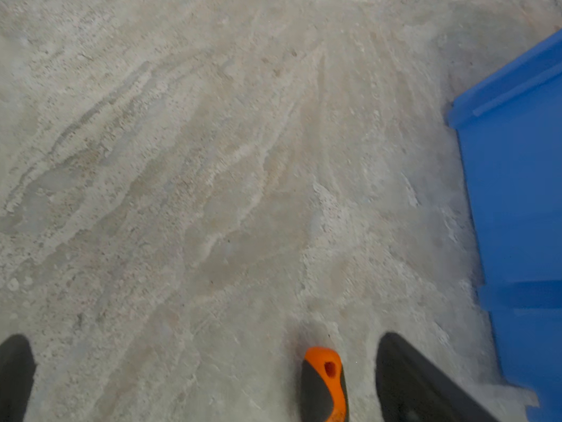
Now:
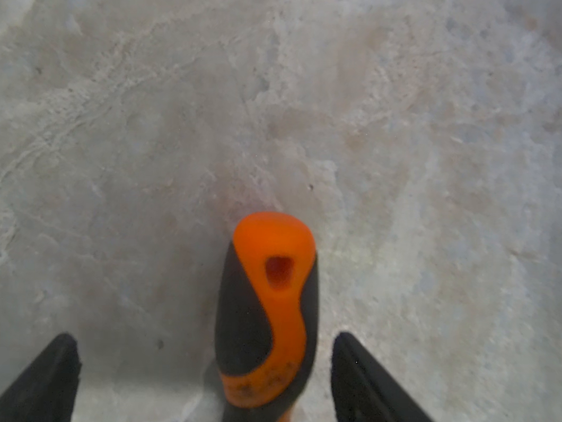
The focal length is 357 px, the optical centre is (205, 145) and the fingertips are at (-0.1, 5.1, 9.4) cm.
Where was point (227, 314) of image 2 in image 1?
[310, 393]
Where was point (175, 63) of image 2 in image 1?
[266, 277]
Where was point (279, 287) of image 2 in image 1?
[331, 376]
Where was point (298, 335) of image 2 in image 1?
[342, 400]
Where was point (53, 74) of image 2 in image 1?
[217, 283]
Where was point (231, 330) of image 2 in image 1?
[313, 401]
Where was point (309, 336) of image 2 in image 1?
[346, 403]
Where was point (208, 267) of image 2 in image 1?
[288, 381]
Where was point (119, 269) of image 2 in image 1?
[248, 383]
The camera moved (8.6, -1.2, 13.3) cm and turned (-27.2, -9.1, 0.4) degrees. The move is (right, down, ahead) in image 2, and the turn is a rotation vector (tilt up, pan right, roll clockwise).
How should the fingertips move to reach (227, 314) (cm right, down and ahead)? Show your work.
In image 1: (310, 393)
Lens distortion: small
With the camera's turn undone = (310, 393) rotated by (27.2, 9.1, -0.4) degrees = (352, 198)
Disparity in x = 352 - 227 = 125 px
Pixels from centre = 352 - 205 = 147 px
Depth = (focal length * move right - pixels from centre * move ahead) / disparity = (357 * 8.6 - 147 * 13.3) / 125 = (3070.2 - 1955.1) / 125 = 1115.1 / 125 = 8.9 cm
Right of the camera ≈ 0.5 cm
Down from the camera ≈ 3.9 cm
Offset = (right, down, depth) - fingertips = (0.5, 3.9, 8.9) - (-0.1, 5.1, 9.4) = (0.6, -1.2, -0.5) cm
Would closing now pinch that exact spot? maybe
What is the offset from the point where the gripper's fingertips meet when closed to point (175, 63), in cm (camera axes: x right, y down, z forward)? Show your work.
In image 1: (266, 277)
Lens distortion: small
With the camera's turn undone = (266, 277) rotated by (27.2, 9.1, -0.4) degrees = (323, 102)
Disparity in x = 323 - 175 = 148 px
Pixels from centre = 323 - 205 = 118 px
Depth = (focal length * move right - pixels from centre * move ahead) / disparity = (357 * 8.6 - 118 * 13.3) / 148 = (3070.2 - 1569.4) / 148 = 1500.8 / 148 = 10.1 cm
Right of the camera = (x - centre x) * depth / focal length = (175 - 205) * 10.1 / 357 = -0.8 cm
Down from the camera = (y - centre y) * depth / focal length = (63 - 145) * 10.1 / 357 = -2.3 cm
Offset = (right, down, depth) - fingertips = (-0.8, -2.3, 10.1) - (-0.1, 5.1, 9.4) = (-0.7, -7.4, 0.7) cm
Would closing now pinch that exact spot? no
